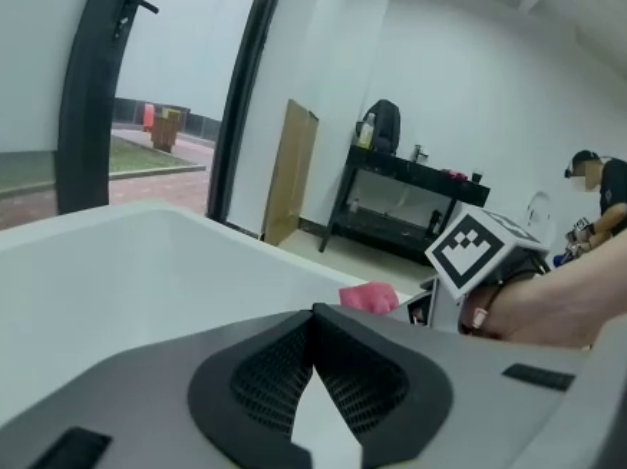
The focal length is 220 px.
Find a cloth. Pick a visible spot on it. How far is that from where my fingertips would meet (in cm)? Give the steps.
Where the fingertips would meet: pixel (321, 306), depth ~ 11.0 cm
Cloth: pixel (369, 299), depth ~ 25.7 cm
Forward = object depth - fingertip depth = 25.7 - 11.0 = 14.7 cm
Right of the fingertips ~ 7.1 cm
Down from the fingertips ~ 6.4 cm
Total distance = sqrt(forward**2 + right**2 + down**2) = sqrt(14.7**2 + 7.1**2 + 6.4**2) = 17.5 cm
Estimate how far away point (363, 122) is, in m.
1.406
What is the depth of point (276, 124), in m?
1.166
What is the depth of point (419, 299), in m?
0.211
